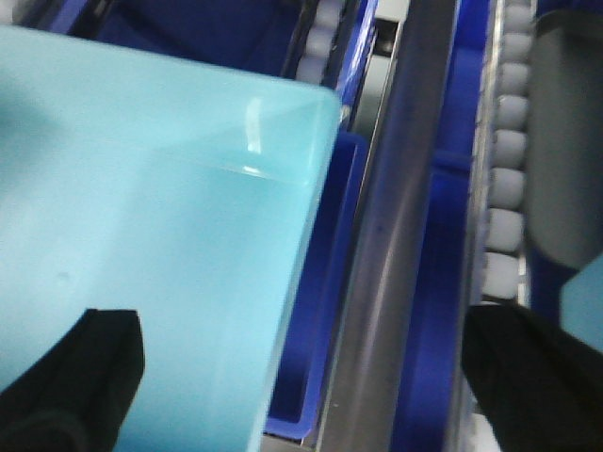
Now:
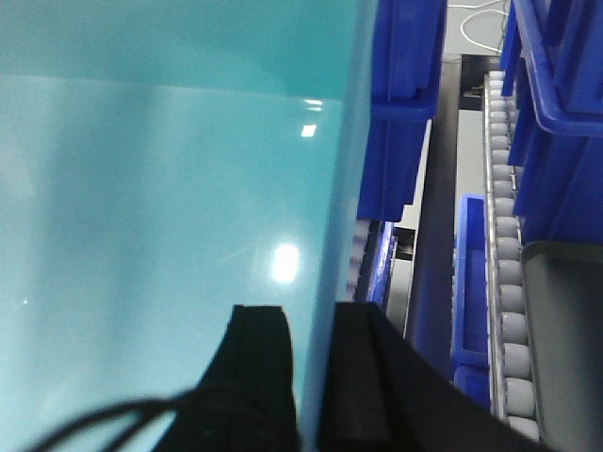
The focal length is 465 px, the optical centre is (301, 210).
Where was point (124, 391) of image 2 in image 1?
out of view
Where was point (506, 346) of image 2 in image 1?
[499, 133]
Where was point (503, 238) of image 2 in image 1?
[515, 7]
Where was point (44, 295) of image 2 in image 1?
out of view
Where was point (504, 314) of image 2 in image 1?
[502, 98]
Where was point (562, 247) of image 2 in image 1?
[585, 20]
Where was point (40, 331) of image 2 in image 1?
out of view
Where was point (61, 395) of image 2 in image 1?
out of view
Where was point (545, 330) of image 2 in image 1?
[548, 116]
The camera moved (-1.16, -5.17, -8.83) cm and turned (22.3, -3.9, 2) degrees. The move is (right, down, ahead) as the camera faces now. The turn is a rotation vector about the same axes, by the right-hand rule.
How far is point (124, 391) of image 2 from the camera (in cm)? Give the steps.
Same point in image 1: out of view, so can't triangulate
Depth ≈ 23.1 cm
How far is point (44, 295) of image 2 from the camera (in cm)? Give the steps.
Same point in image 1: out of view, so can't triangulate
Depth ≈ 22.1 cm
